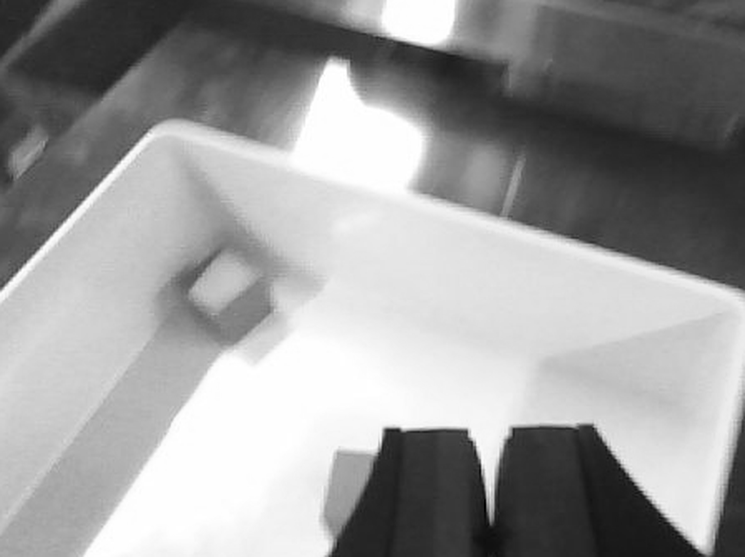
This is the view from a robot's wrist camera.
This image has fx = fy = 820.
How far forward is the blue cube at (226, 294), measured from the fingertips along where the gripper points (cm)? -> Approximately 32.0 centimetres
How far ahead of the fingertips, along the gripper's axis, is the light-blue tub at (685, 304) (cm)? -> Approximately 24.7 centimetres
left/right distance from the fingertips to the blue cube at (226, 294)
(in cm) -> Left: 14.0 centimetres
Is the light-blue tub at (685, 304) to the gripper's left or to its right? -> Right
